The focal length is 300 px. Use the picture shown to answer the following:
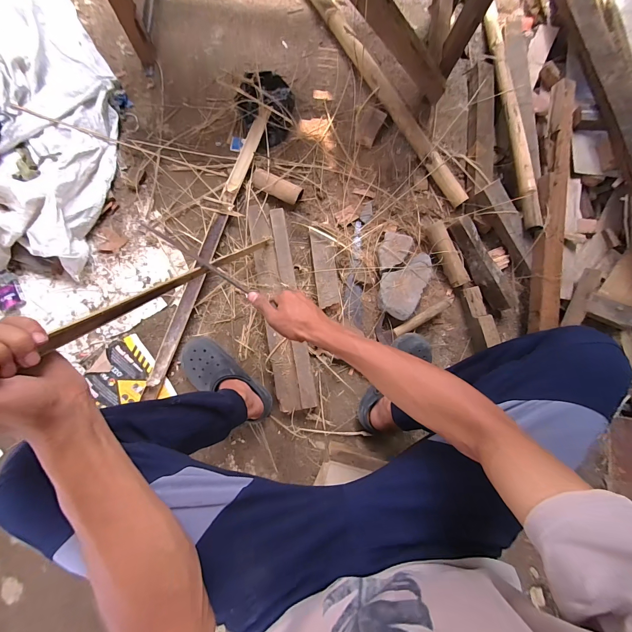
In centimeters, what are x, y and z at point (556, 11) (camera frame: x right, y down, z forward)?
(73.0, -92.7, 90.8)

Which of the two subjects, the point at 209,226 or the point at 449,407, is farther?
the point at 209,226

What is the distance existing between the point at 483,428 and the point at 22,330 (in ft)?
1.42

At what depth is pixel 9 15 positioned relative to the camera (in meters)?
0.77

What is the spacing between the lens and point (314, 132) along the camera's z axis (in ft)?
2.87

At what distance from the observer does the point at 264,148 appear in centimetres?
83.9

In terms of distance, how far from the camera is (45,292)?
801 mm

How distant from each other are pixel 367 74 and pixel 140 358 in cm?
103.5

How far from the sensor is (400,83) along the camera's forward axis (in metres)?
0.92

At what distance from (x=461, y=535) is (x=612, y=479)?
0.81 meters

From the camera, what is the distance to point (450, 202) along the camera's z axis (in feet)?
2.86

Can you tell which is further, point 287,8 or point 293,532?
point 287,8

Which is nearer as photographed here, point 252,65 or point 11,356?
point 11,356

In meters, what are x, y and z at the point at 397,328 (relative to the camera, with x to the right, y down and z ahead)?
(0.222, 0.034, 0.813)

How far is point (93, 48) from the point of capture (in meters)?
0.85

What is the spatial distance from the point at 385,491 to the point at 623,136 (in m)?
1.04

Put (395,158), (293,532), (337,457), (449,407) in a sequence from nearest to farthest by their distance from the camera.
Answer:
(449,407) < (293,532) < (337,457) < (395,158)

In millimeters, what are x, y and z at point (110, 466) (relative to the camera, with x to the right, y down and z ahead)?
(-191, 140, 278)

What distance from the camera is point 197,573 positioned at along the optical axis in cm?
31.1

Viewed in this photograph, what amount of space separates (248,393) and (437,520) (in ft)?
1.54

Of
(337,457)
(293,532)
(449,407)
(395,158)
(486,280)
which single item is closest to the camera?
(449,407)

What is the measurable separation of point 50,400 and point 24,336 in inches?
2.12

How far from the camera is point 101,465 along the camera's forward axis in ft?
0.90
